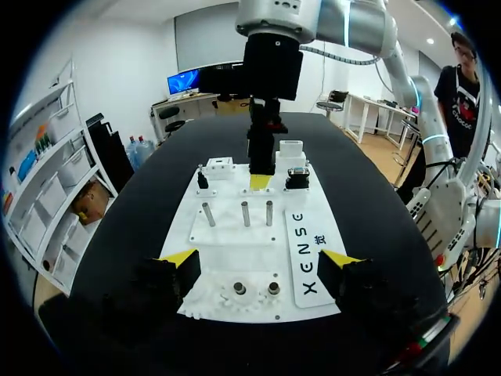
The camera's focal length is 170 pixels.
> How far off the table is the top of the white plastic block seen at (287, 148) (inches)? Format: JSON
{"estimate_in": 2.4}
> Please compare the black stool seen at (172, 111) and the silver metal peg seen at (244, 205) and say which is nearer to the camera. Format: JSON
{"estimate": "silver metal peg"}
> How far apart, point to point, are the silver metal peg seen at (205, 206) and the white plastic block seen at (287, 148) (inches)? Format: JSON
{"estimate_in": 7.6}
